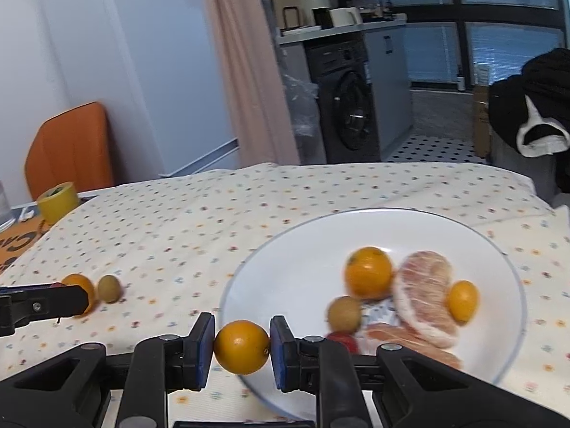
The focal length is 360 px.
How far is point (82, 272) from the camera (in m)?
0.406
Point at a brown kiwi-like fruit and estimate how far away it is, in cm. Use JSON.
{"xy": [345, 317], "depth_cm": 22.7}
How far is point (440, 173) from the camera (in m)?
0.409
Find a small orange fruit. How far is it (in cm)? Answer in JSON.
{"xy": [369, 267], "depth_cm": 24.2}
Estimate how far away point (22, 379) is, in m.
0.068
